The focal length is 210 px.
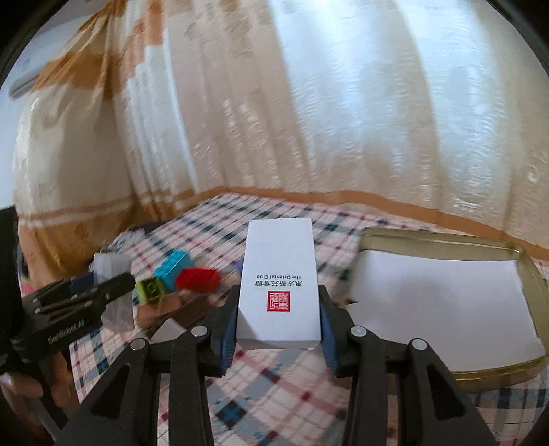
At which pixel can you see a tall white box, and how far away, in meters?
[280, 281], 0.106 meters

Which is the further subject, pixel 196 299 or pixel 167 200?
pixel 167 200

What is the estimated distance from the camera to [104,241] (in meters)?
0.816

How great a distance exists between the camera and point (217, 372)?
64mm

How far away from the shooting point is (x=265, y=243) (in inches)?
4.77

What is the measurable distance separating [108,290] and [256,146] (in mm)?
470

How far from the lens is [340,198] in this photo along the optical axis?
0.444 meters

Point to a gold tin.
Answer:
(535, 274)

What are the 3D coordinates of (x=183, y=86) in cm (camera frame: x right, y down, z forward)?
(-29.1, -46.7, 48.3)

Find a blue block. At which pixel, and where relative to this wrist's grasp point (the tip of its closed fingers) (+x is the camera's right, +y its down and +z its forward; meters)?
(173, 268), offset (-0.156, 0.010, 0.159)

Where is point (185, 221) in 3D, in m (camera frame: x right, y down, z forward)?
(-0.249, -0.041, 0.535)

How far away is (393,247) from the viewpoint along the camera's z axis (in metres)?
0.267

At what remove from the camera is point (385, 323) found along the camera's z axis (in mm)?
186

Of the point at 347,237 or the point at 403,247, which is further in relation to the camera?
the point at 347,237

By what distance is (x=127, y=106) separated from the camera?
779 mm

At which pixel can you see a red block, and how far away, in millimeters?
(197,280), 282 millimeters

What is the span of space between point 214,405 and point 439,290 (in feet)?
0.915

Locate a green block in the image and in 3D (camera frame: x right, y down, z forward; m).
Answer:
(149, 288), at (-0.182, 0.074, 0.257)

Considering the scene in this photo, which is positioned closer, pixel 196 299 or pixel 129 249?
pixel 196 299

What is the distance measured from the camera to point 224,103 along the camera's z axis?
475 millimetres

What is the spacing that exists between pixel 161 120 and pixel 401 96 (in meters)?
0.771

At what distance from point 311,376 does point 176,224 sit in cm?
51.3
